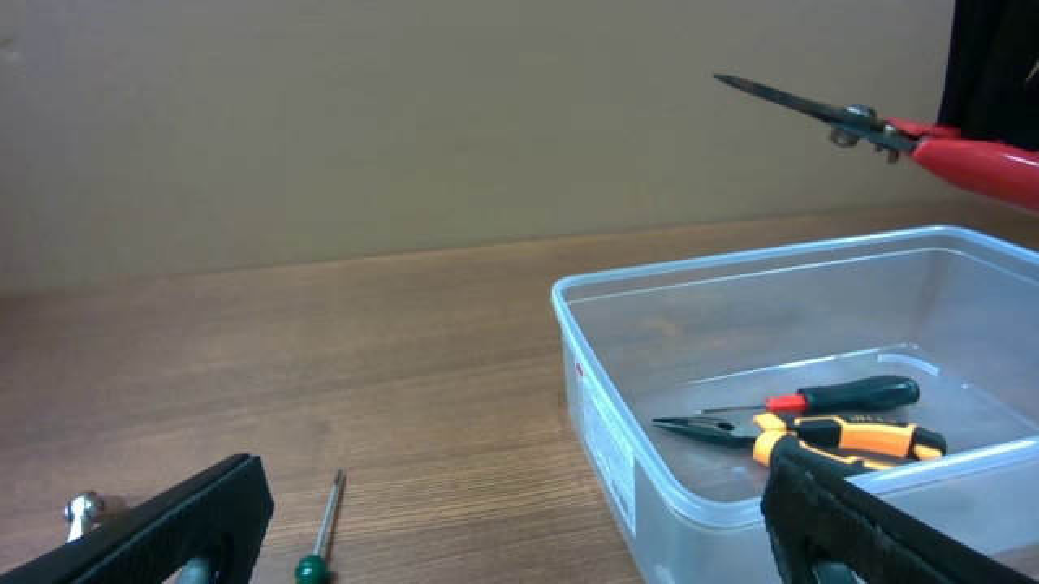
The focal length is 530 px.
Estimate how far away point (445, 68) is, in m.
0.53
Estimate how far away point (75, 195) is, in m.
0.53
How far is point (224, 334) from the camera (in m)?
0.47
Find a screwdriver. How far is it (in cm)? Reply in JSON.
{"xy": [874, 395], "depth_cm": 34.0}
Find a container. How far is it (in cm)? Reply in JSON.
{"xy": [698, 333], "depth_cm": 36.9}
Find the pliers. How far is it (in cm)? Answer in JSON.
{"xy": [773, 432], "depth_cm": 31.3}
